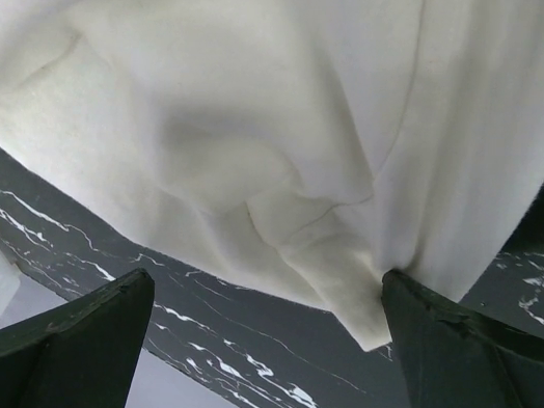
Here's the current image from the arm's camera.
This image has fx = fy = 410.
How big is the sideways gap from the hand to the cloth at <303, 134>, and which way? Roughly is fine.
right 1 cm
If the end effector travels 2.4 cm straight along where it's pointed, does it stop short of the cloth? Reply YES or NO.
NO
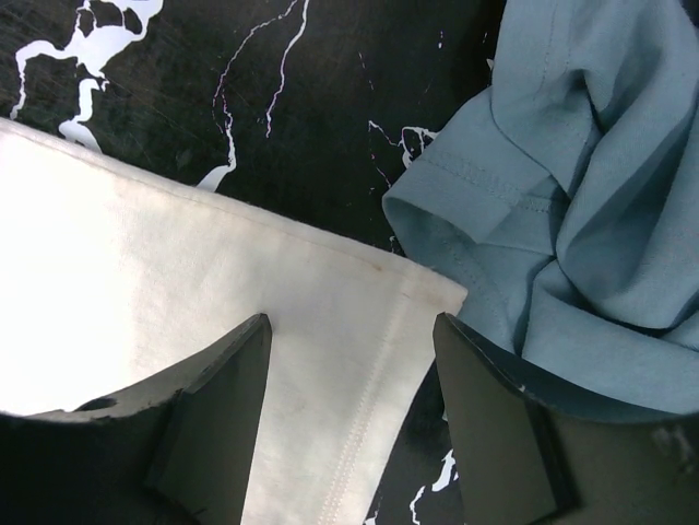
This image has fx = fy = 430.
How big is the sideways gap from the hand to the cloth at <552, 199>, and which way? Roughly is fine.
right 8 cm
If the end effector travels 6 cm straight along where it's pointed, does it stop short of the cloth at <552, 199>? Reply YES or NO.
NO
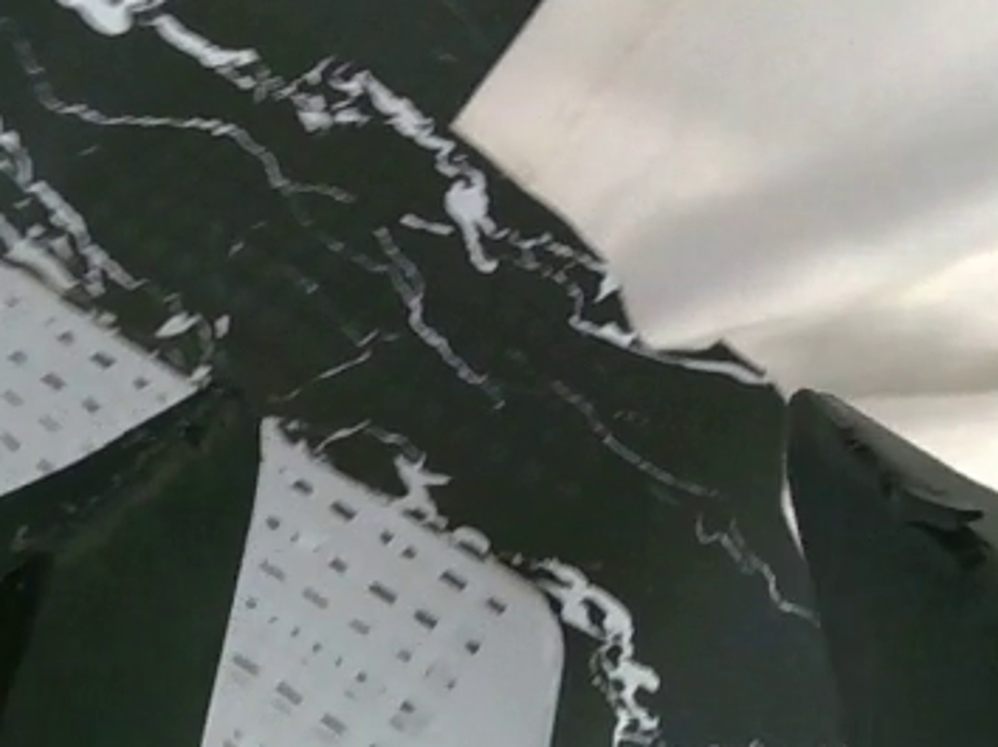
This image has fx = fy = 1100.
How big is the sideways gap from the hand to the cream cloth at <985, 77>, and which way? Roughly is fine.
right 7 cm
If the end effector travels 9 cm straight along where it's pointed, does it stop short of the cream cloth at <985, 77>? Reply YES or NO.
NO
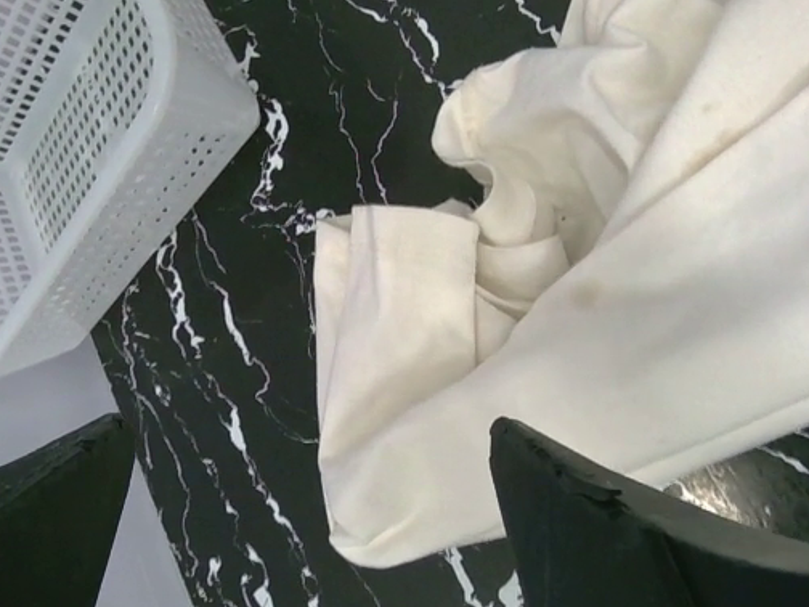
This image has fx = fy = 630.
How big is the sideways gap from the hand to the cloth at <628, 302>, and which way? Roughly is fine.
right 10 cm
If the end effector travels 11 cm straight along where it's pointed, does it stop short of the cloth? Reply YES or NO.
NO
